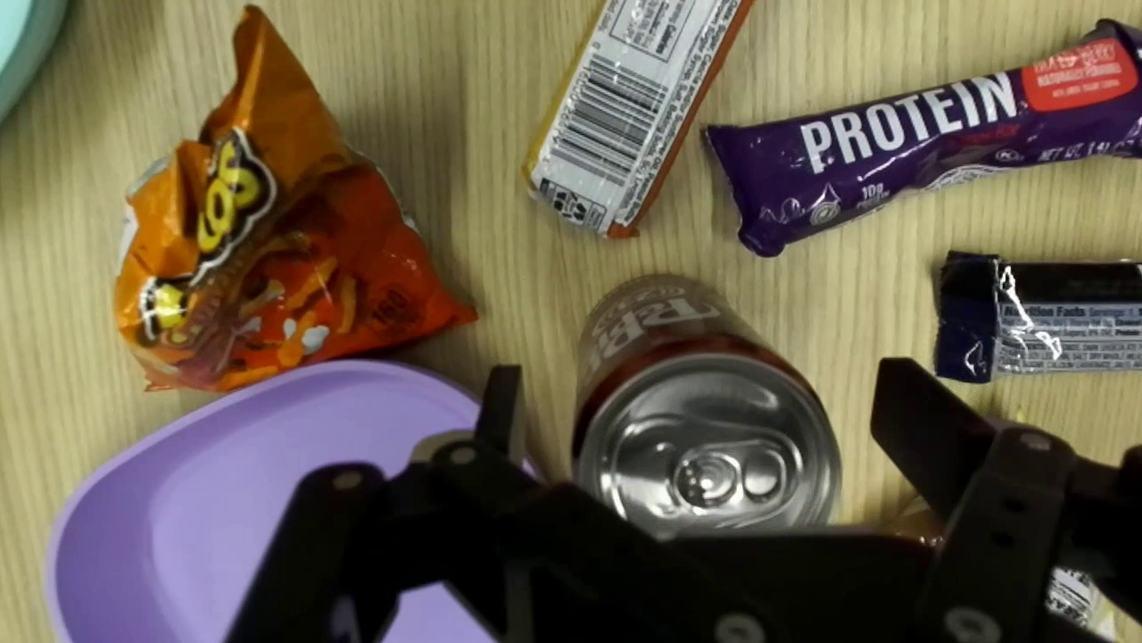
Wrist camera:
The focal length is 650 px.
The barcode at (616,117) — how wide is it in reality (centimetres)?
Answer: Approx. 2.5 cm
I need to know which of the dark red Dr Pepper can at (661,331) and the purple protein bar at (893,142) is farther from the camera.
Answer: The purple protein bar
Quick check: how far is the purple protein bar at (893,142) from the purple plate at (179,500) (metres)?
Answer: Approx. 0.280 m
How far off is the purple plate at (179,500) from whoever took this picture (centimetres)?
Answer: Approx. 25.0 cm
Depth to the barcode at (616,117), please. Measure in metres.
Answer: Approx. 0.194 m
